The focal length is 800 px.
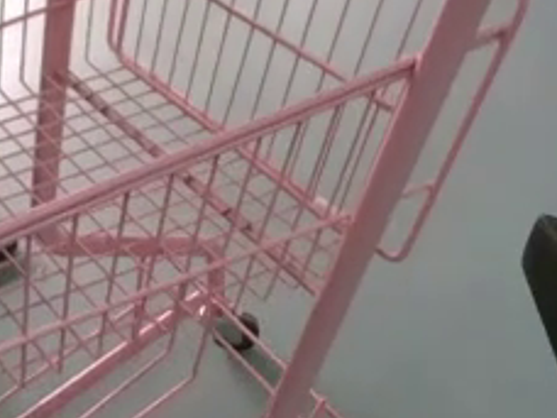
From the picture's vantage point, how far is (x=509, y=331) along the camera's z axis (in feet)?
4.39

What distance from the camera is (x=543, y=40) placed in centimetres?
205.3

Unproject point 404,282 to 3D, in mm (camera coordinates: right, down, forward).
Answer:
(200, 127, 1388)

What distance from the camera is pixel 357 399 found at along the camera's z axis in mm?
1194

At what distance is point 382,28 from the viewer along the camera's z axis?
6.544 ft

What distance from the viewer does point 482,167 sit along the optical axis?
165.3 centimetres

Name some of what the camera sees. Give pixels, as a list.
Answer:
- pink cart [353, 101]

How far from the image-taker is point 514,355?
51.24 inches

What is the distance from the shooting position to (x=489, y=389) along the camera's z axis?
124.5cm

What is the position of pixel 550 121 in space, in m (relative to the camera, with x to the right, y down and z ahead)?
(0.547, -0.175, 1.798)

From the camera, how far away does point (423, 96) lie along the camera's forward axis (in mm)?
468
